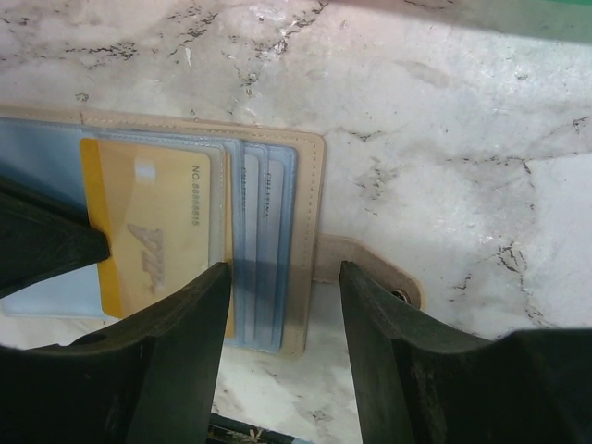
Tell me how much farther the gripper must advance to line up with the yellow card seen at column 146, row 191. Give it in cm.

2.5 cm

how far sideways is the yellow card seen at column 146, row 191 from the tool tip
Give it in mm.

left 56 mm

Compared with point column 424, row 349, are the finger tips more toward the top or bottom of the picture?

top

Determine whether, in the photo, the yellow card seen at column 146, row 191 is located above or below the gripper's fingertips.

above

